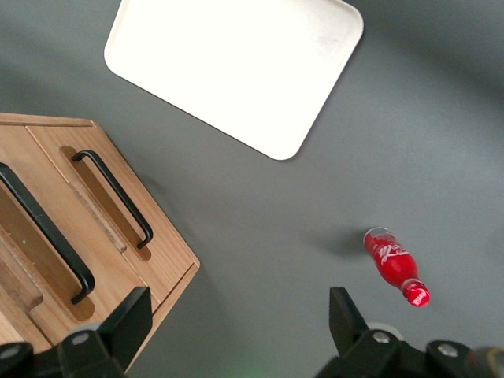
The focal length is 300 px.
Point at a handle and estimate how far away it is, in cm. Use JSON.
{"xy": [9, 179], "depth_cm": 29.9}
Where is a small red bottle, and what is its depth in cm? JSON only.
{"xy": [396, 265], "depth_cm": 42.0}
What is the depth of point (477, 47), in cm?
46.9
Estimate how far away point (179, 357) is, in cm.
65.5
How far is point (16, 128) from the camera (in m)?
0.39
